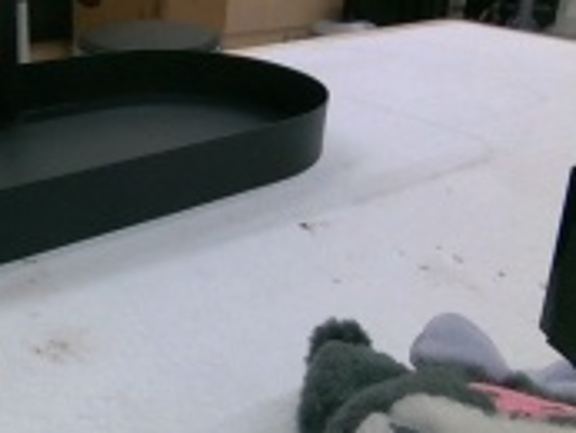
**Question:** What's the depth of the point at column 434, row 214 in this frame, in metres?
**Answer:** about 0.335 m

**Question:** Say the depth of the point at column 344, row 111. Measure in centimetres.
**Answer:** about 46.8 cm

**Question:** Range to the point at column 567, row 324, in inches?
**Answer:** about 3.9 in

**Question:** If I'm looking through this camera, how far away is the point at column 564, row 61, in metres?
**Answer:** about 0.645 m

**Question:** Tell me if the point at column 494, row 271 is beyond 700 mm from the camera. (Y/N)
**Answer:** N

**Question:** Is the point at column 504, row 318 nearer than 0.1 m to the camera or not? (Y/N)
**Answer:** N

